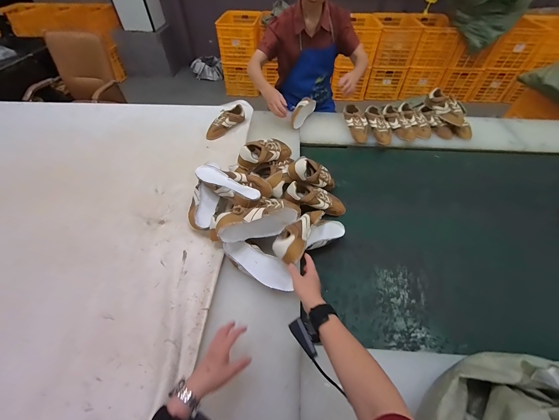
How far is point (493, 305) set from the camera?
0.709 meters

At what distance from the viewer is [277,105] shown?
43.41 inches

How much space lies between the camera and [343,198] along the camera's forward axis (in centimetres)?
94.1

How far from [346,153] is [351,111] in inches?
8.69

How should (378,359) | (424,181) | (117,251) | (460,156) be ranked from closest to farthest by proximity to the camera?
(378,359) → (117,251) → (424,181) → (460,156)

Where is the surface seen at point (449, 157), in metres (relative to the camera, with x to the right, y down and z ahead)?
(0.777, -0.239, 1.103)

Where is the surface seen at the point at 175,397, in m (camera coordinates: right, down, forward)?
(-0.168, 0.300, 0.388)

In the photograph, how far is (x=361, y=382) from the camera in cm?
33.8

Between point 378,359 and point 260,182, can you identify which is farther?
point 260,182

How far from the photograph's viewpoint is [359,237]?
2.666 feet

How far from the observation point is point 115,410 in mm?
496

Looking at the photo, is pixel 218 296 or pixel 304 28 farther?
pixel 304 28

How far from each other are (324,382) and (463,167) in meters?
1.037

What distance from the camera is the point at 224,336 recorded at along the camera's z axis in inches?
19.39

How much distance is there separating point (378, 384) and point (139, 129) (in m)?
1.231

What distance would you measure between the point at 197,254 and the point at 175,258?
0.203 feet

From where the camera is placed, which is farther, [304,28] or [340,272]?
[304,28]

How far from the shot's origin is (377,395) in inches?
12.43

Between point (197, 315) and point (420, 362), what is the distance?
531 mm

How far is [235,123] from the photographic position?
1.161 meters

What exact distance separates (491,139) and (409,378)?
1.173 metres

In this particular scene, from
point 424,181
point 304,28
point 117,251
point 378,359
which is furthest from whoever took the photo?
point 304,28

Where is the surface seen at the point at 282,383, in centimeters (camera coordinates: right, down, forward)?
(0.7, 37.2, 52.0)
